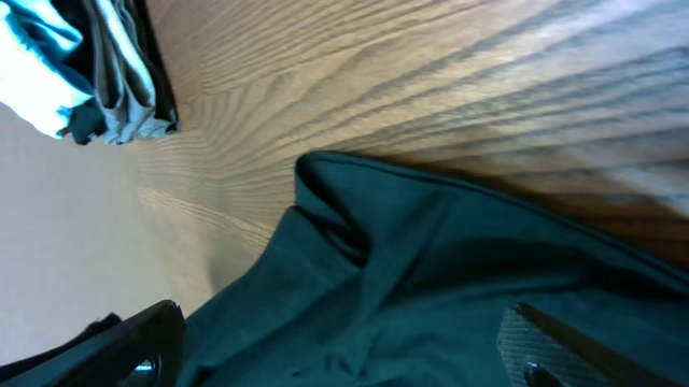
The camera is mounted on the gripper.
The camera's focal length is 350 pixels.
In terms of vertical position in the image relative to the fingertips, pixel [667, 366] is further down.
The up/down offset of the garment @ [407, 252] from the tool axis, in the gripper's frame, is 0.04 metres down.
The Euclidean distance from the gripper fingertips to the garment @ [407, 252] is 0.10 metres.
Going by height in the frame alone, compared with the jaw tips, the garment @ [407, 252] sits higher.
